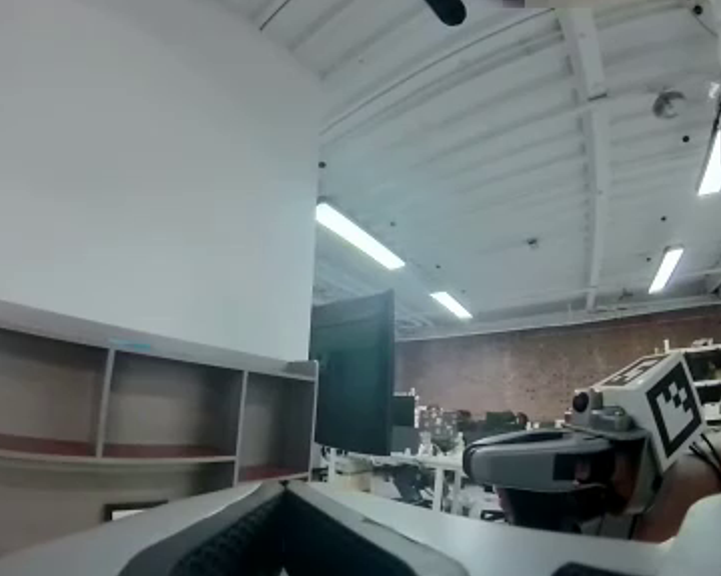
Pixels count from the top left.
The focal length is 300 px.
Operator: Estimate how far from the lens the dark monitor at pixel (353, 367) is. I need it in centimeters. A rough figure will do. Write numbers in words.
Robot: one hundred thirty-four centimetres
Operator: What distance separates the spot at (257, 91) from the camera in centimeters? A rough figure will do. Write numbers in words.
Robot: one hundred eleven centimetres
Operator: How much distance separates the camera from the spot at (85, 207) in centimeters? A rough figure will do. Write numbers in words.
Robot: fifty-one centimetres
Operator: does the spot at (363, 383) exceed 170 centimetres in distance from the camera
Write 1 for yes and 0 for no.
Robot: 0
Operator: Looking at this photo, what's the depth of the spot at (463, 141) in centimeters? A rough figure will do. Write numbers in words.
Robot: two hundred nine centimetres
